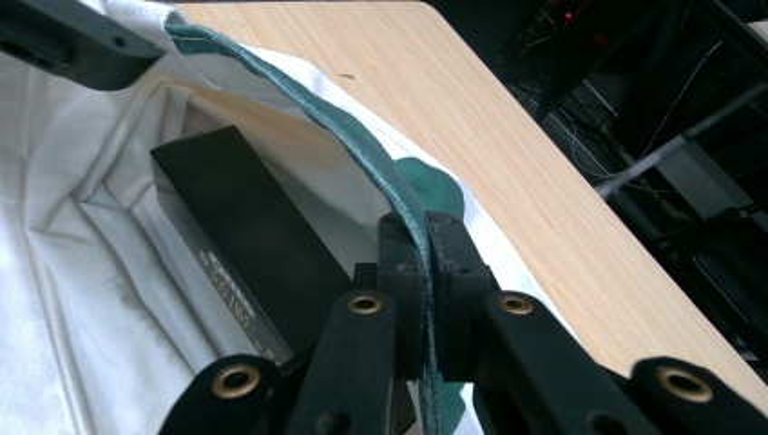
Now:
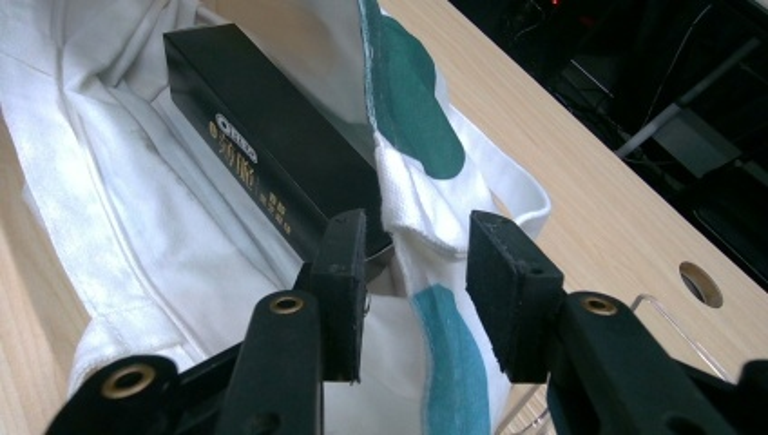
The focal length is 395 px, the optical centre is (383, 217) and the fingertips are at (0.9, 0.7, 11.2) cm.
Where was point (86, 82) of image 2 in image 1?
[53, 212]
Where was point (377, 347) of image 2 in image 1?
out of view
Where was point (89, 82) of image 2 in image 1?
[57, 209]
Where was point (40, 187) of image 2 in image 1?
out of view
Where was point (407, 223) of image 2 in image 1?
out of view
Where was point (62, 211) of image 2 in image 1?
[8, 412]
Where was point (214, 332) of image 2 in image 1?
out of view
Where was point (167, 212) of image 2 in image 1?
[143, 382]
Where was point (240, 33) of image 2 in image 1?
[238, 137]
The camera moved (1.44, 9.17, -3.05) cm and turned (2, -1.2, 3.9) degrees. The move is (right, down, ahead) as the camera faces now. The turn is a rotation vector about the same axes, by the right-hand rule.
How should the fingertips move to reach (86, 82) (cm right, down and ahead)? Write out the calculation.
Match in image 1: (53, 212)
Lens distortion: small
With the camera's turn undone = (53, 212) rotated by (-2, 1.2, -3.9) degrees = (67, 248)
Shift in y = 248 - 82 = 166 px
Pixels from centre = 248 - 217 = 31 px
Depth = (focal length * move down - pixels from centre * move ahead) / shift = (395 * 9.17 - 31 * (-3.05)) / 166 = (3622.15 - (-94.55)) / 166 = 3716.7 / 166 = 22.4 cm
Right of the camera ~ -17.1 cm
Down from the camera ~ -7.7 cm
Offset = (right, down, depth) - fingertips = (-17.1, -7.7, 22.4) - (0.9, 0.7, 11.2) = (-18.0, -8.4, 11.2) cm
Would closing now pinch that exact spot? no
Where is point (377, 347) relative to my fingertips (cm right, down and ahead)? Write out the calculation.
Match in image 1: out of view, so can't triangulate
Depth by eye ~ 21.4 cm
Right of the camera = (x - centre x) * depth / focal length = (377 - 383) * 21.4 / 395 = -0.3 cm
Down from the camera = (y - centre y) * depth / focal length = (347 - 217) * 21.4 / 395 = 7.0 cm
Offset = (right, down, depth) - fingertips = (-0.3, 7.0, 21.4) - (0.9, 0.7, 11.2) = (-1.2, 6.3, 10.2) cm
Would closing now pinch that exact spot? no
